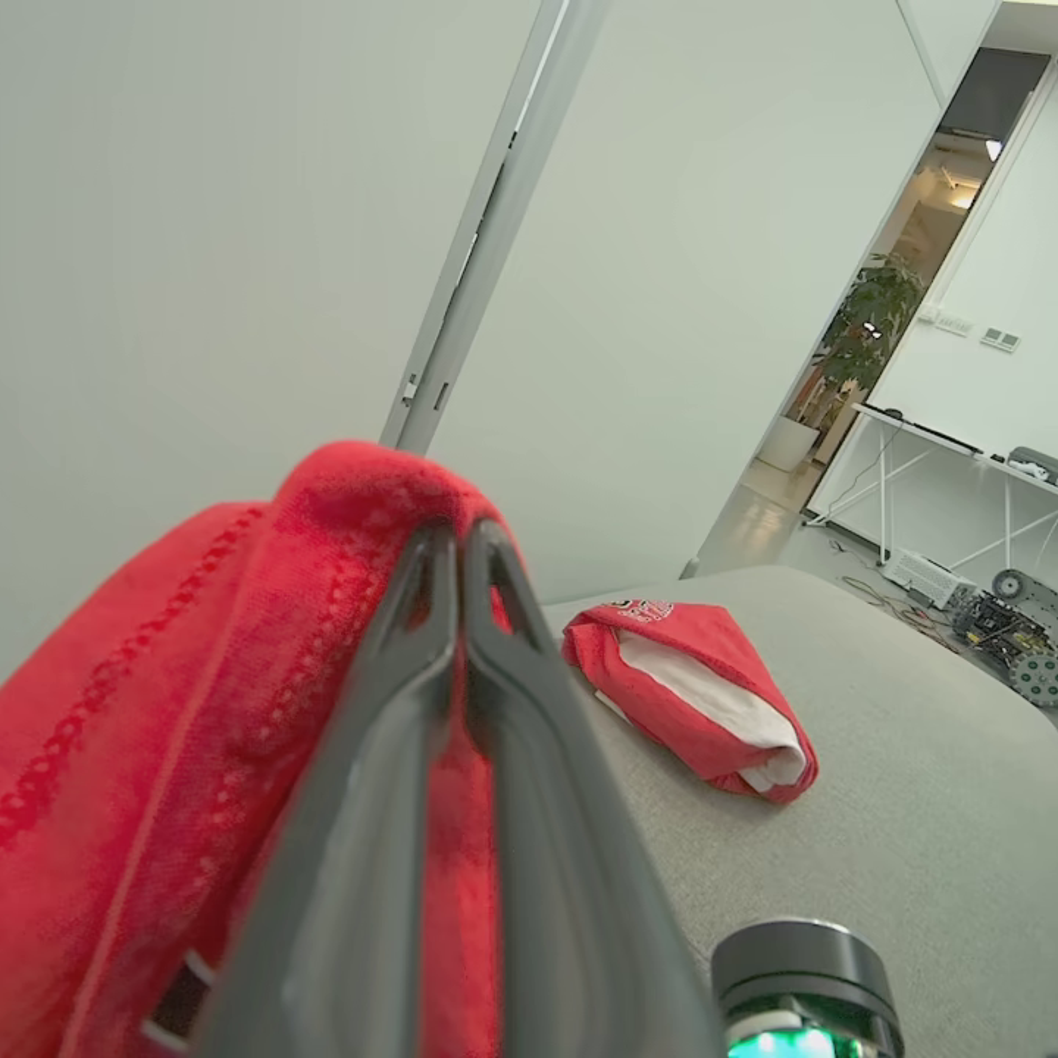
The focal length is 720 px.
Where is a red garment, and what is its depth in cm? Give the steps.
Pixel: (725, 729)
Edges: (615, 604), (802, 791)
Size in the image = sqrt((802 - 615)^2 + (791 - 604)^2) = 264 px
Real size: about 19.0 cm
Distance from the camera = focal length * real size / size in the image = 720 * 19.0 / 264 = 51.8 cm
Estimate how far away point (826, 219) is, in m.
1.243
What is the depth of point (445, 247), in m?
0.740
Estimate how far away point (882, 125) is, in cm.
121.4
